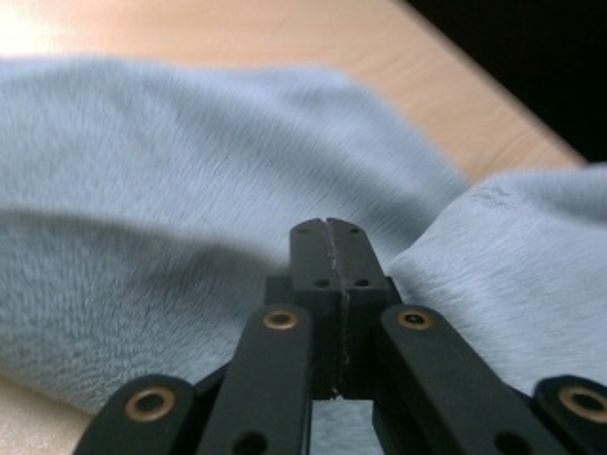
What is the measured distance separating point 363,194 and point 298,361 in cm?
17.6

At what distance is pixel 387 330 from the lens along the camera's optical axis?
0.070m

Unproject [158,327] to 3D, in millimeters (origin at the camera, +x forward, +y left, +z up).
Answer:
(126, 45, -31)

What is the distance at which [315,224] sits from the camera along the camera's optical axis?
0.121 meters

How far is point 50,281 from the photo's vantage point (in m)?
0.106

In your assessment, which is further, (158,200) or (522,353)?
(158,200)

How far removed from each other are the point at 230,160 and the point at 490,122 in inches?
13.82

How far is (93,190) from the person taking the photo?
0.502ft

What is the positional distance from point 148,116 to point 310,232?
0.388 feet

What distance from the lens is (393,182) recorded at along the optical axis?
0.242m

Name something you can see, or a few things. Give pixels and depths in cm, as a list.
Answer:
- towel (118, 190): 15.9 cm

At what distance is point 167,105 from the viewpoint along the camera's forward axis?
196 mm

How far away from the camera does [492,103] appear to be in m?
0.494

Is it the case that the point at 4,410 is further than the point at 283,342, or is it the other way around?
the point at 4,410

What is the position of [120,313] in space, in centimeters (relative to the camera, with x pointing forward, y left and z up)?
(11.8, 5.4, -2.5)

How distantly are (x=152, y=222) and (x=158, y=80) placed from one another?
0.091 metres

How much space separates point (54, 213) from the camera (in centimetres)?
11.7

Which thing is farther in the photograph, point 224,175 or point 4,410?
point 224,175
